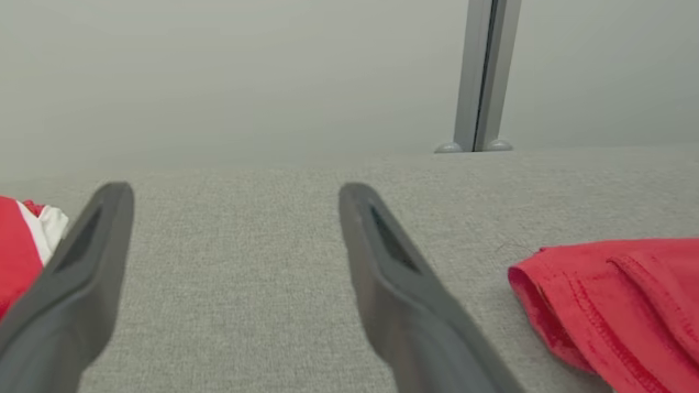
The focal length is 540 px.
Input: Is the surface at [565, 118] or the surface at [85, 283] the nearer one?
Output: surface at [85, 283]
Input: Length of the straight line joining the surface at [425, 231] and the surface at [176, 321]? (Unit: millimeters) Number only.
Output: 170
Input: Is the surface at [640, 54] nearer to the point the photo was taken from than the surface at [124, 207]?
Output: No.
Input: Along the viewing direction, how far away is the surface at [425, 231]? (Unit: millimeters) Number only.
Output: 367
